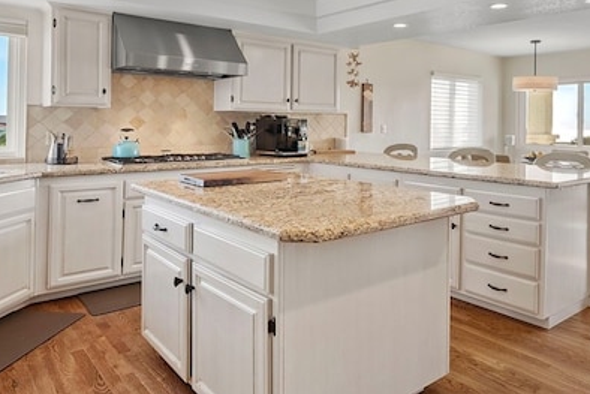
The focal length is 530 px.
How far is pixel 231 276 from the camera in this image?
6.26 ft

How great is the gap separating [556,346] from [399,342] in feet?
4.08

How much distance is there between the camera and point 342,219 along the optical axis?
1.73m

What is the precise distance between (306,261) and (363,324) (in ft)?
1.23

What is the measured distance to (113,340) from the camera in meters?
3.00

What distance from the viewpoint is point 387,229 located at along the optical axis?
6.11 ft

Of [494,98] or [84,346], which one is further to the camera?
[494,98]

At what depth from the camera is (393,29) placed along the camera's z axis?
4583mm

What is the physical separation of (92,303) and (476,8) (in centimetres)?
339

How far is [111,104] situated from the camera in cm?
449

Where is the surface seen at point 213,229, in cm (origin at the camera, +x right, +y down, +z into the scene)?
(-30, 13, 204)

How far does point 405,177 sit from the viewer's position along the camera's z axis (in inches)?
149

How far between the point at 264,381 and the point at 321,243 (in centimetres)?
49

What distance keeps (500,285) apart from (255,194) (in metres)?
1.77

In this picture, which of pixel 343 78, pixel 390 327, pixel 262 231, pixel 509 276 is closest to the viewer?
pixel 262 231

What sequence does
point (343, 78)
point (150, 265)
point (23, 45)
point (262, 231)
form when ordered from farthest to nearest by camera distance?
point (343, 78) → point (23, 45) → point (150, 265) → point (262, 231)

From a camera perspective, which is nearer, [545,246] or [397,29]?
[545,246]

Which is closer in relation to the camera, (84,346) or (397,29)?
(84,346)

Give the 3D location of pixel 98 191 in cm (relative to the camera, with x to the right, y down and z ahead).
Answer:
(-136, -4, 382)

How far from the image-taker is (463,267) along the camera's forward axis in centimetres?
342

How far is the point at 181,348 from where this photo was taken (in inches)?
90.0

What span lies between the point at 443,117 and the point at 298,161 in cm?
335

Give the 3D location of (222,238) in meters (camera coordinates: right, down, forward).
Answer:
(-0.26, 0.15, 1.96)
